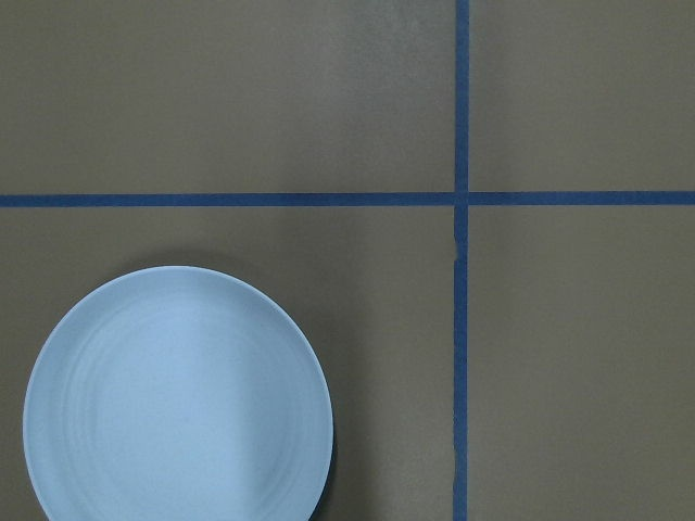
What depth does the camera see the blue plate seen at (179, 395) at? A rough figure will do. Write numbers in words.

Three hundred eighty-two millimetres.

how far away is the spot at pixel (351, 337) from the camera in this shot
A rough figure will do. Write numbers in words.

Three hundred seventy-seven millimetres.

How much distance separates the camera from the spot at pixel (176, 359)? A rough figure will do. Write numbers in words.

Three hundred eighty-four millimetres.

What is the depth value of the spot at pixel (254, 159)? A rough figure will do. Write numbers in words.

Three hundred eighty-nine millimetres.

How far away from the viewer does the spot at pixel (268, 491) sit? A rough figure will do. Write numbers in words.

Three hundred seventy-one millimetres.

How far is the spot at pixel (213, 257) from me, looking through this camera? A rough figure will do. Write numbers in words.

Three hundred eighty-nine millimetres.

Need depth of the spot at pixel (595, 319) from the camera. A rough figure will do. Write numbers in words.

Three hundred sixty-two millimetres.

